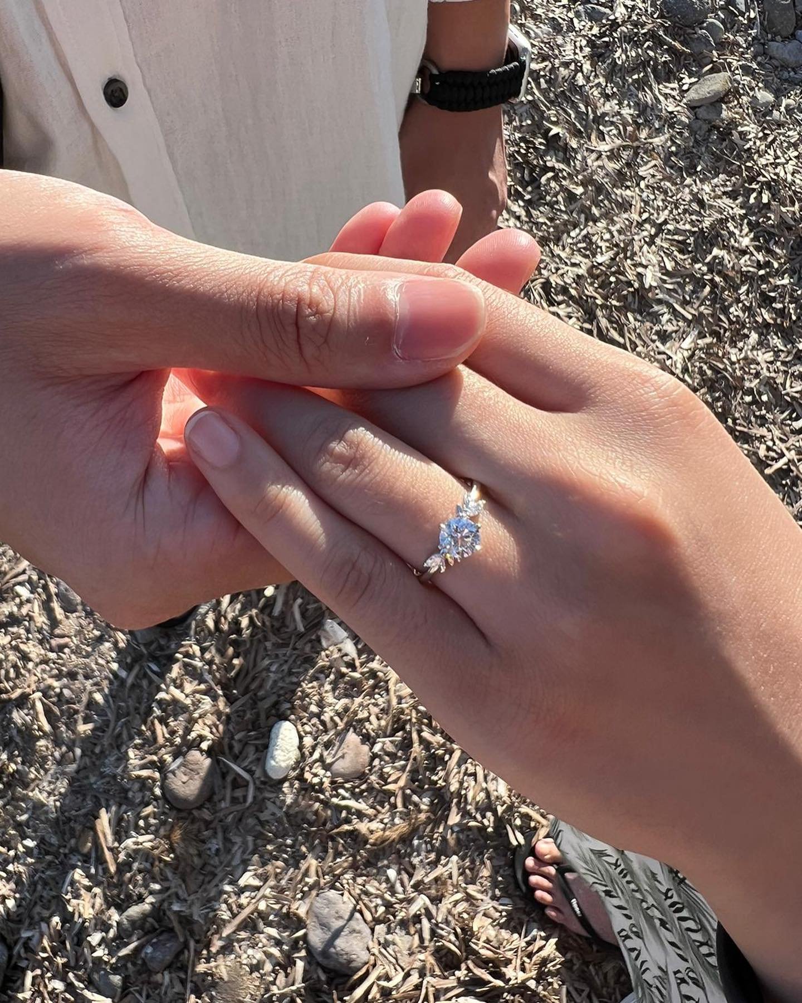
How far off is the gray rock at column 338, row 934 from the flip flop sandal at column 560, row 881 in metres?
=> 0.2
In this photo, does the flip flop sandal lie less than 2 m from the point the shot was taken from? Answer yes or no.
=> yes
What's the distance from my viewpoint to pixel column 643, row 287 in metres?
=> 1.7
what is distance of pixel column 422, row 417 to the camera
Measure in metres.
=> 1.0
Pixel column 774, row 196 is how far from pixel column 76, row 761 in metres?
=> 1.1
camera to pixel column 774, row 196 longer than camera to the gray rock at column 338, row 934? Answer yes or no.
=> yes
